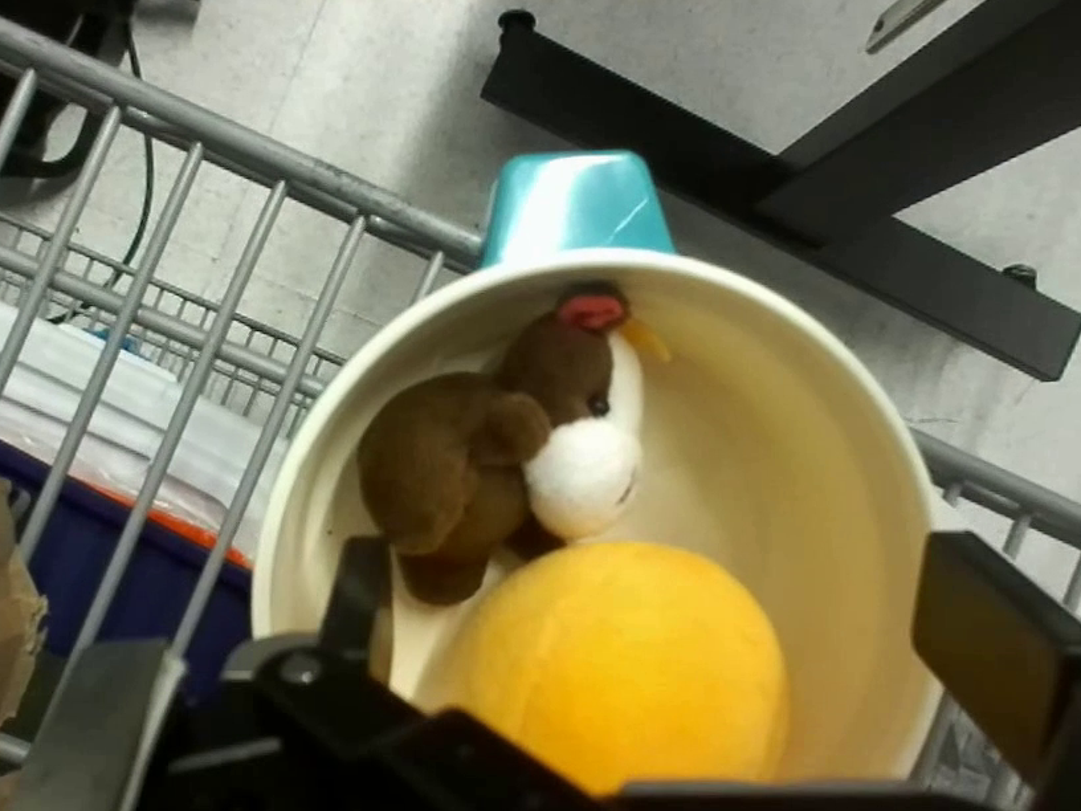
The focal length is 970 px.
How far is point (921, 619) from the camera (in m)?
0.16
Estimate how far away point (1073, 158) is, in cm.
101.9
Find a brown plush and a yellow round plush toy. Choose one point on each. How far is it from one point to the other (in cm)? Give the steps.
Brown plush: at (453, 437), depth: about 18.4 cm
Yellow round plush toy: at (612, 663), depth: about 17.0 cm
Offset across the image: about 4.9 cm
Depth offset = 18.4 - 17.0 = 1.4 cm
Distance = sqrt(offset across the image^2 + depth offset^2) = sqrt(4.9^2 + 1.4^2) = 5.1 cm
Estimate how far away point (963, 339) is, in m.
0.92
